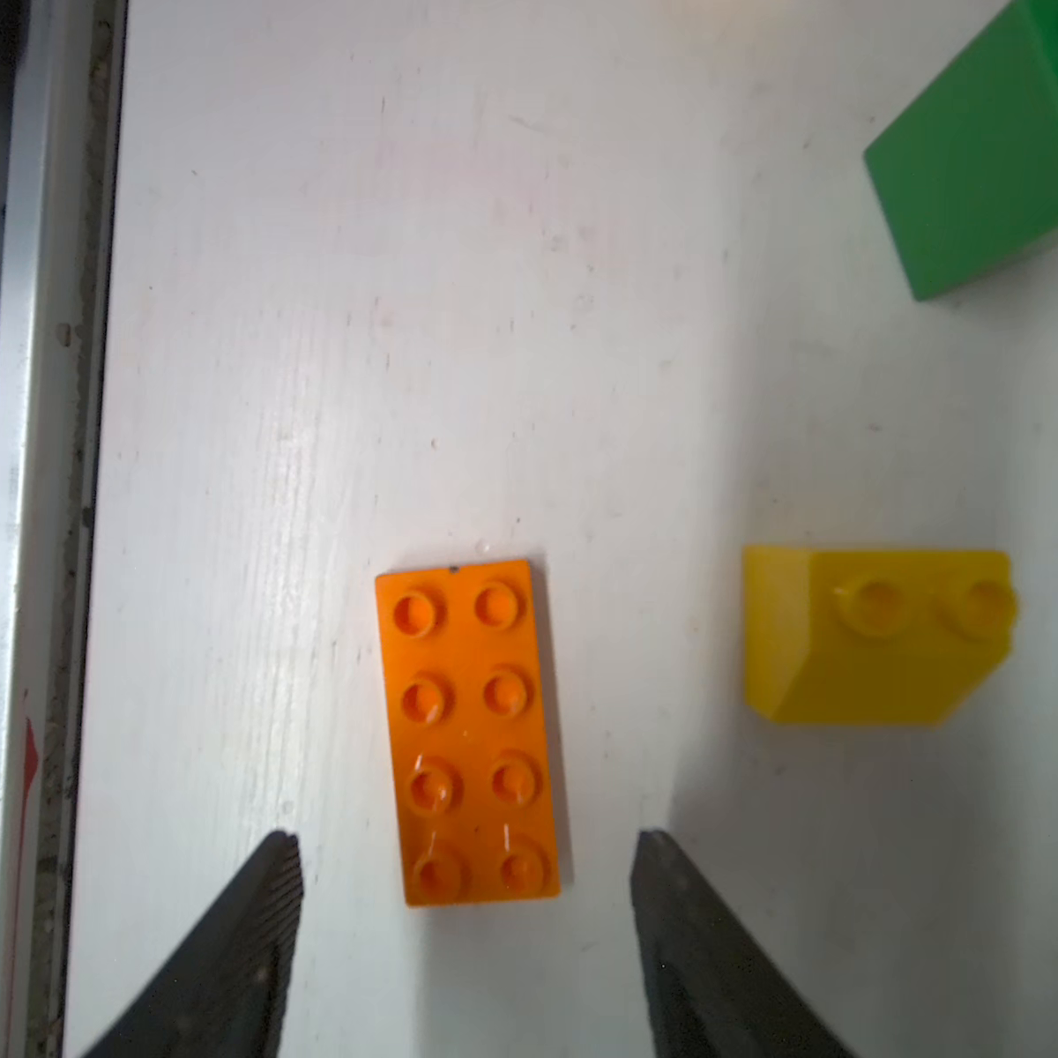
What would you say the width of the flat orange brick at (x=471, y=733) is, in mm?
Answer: 32
